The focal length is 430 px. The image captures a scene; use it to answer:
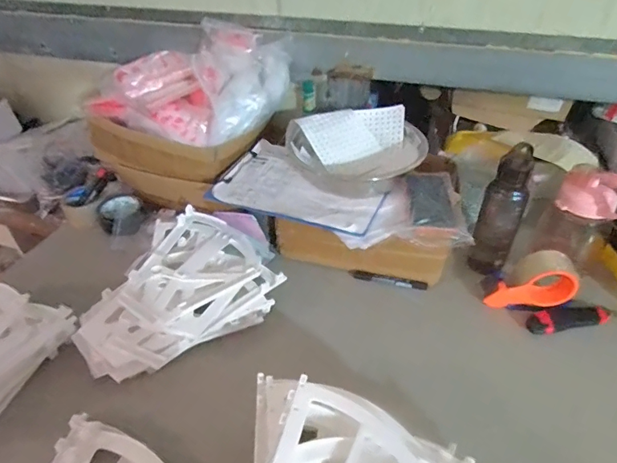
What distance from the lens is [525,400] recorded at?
62.0 cm

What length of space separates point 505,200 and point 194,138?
1.858ft

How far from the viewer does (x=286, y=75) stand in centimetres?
90.0

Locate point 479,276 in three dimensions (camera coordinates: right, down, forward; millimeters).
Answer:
(314, 82, 795)

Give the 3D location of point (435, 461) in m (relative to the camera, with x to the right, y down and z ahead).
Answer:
(0.143, 0.259, 0.488)

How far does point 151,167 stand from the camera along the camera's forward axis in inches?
35.24

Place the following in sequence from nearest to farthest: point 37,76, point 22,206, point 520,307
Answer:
point 520,307 < point 22,206 < point 37,76

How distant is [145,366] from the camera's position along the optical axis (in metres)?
0.64

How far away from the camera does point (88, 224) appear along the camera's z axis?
91.0cm

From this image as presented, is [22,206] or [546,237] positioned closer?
[546,237]

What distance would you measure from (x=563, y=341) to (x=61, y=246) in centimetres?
94.6

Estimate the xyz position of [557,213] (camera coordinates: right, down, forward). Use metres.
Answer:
(0.448, -0.032, 0.779)

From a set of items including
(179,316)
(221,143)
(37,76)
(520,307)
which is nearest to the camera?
(179,316)

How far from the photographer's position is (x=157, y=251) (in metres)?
0.77

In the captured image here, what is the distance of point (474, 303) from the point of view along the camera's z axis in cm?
74.6

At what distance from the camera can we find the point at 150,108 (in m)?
0.84

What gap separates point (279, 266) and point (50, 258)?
0.48m

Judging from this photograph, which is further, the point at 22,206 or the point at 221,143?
the point at 22,206

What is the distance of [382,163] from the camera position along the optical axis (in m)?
0.81

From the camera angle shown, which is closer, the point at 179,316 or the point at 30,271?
the point at 179,316

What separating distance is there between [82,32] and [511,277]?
1.09 m

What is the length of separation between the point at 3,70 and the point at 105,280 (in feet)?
2.66

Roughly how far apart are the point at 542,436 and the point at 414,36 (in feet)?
2.33
